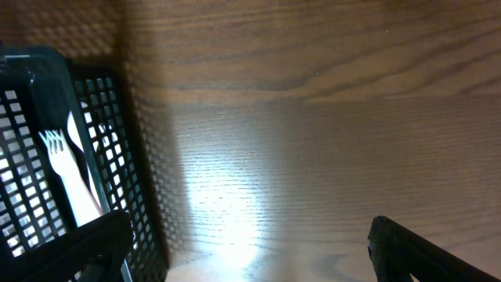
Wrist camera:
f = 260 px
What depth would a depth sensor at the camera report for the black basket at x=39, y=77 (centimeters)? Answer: 25.8
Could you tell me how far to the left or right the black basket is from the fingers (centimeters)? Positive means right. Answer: -21.6
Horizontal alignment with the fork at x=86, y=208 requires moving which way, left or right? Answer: left
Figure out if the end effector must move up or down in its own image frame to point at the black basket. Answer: up
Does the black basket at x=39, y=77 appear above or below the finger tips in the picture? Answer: above
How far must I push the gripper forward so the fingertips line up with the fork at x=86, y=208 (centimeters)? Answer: 16.0
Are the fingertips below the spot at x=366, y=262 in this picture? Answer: no
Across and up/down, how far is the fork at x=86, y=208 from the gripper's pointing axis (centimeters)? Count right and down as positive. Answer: -18.9, 12.3
